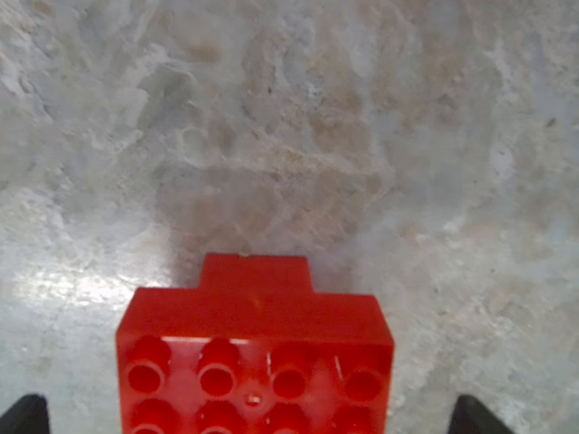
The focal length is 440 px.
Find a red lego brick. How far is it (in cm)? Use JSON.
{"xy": [254, 365], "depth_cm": 10.0}
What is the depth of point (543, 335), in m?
0.141
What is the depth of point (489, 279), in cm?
13.7
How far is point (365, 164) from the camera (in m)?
0.128
